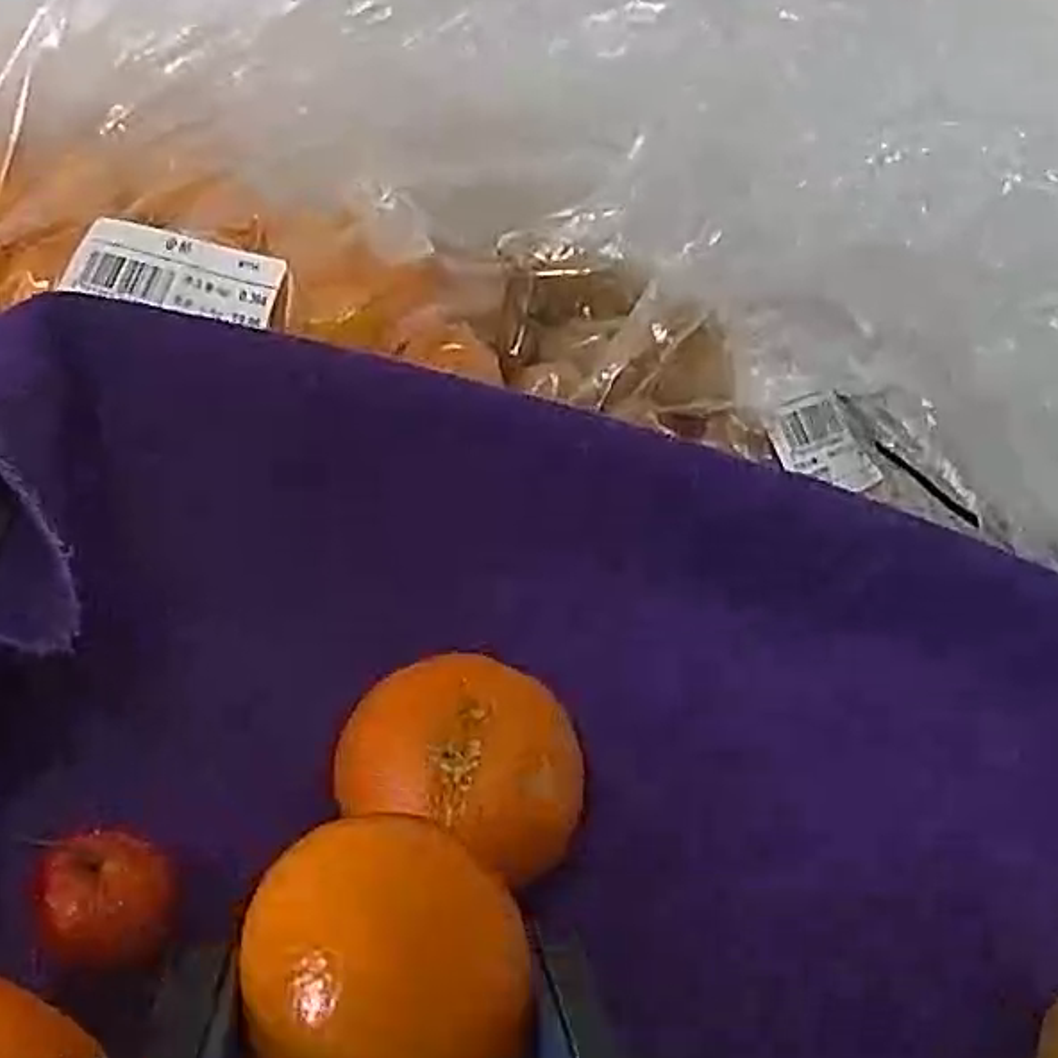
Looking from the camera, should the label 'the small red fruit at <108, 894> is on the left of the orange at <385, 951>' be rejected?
no

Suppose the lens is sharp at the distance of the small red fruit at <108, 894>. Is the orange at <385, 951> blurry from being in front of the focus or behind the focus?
in front of the focus

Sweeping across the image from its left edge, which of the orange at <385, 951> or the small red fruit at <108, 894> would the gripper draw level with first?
the small red fruit

